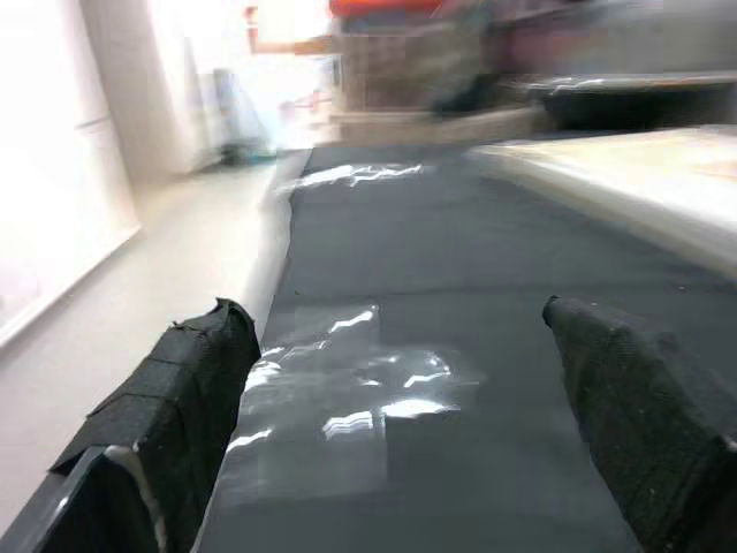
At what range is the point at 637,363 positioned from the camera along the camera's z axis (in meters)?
0.074

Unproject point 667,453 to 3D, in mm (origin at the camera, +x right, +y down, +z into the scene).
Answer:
(41, 25, 67)

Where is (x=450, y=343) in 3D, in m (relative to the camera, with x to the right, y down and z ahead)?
(0.046, 0.039, 0.287)

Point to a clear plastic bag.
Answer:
(344,386)

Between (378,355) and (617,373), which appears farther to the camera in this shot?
(378,355)

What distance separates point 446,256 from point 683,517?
0.344 meters

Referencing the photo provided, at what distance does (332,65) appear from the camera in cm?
116.0

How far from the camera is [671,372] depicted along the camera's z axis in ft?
0.224

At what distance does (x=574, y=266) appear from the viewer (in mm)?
378

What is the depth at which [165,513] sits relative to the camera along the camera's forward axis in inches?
2.64

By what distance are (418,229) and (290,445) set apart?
28.3 cm

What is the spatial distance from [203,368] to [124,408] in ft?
0.044

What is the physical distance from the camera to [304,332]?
30.1 centimetres

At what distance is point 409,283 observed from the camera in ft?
1.178

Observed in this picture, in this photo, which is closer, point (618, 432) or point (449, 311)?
point (618, 432)

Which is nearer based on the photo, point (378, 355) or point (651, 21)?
point (378, 355)

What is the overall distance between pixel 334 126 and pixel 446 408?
104.3cm

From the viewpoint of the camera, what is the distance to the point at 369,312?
323 mm
